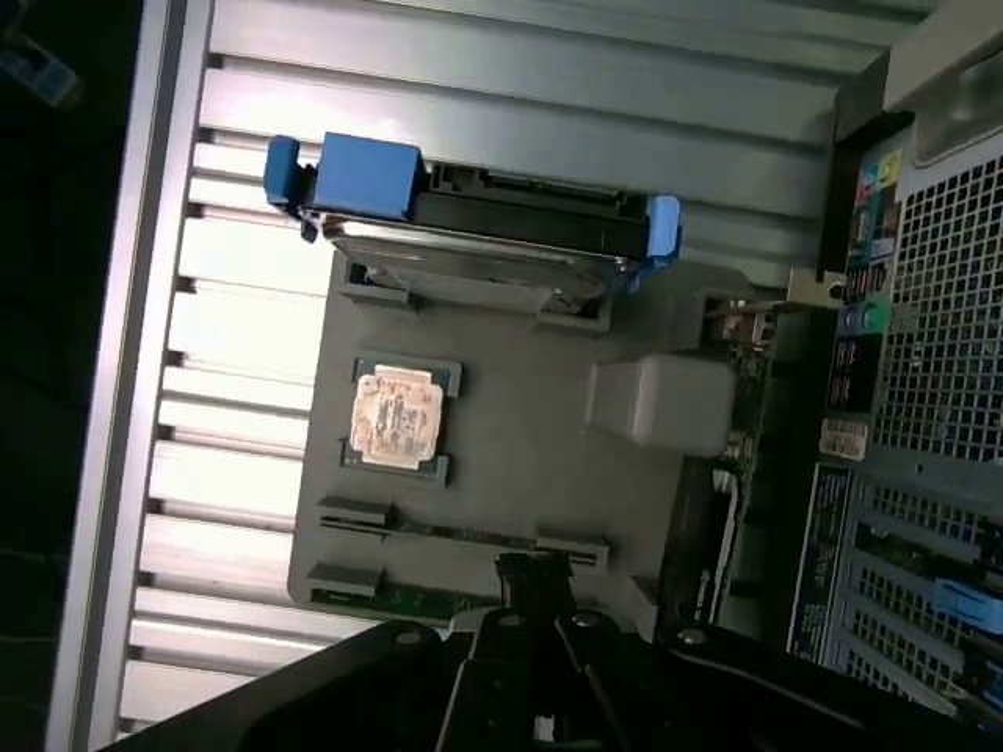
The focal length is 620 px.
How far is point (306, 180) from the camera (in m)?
0.172
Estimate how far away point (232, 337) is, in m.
0.326
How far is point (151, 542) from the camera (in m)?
0.327
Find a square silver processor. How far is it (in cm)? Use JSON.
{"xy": [398, 400], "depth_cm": 30.6}
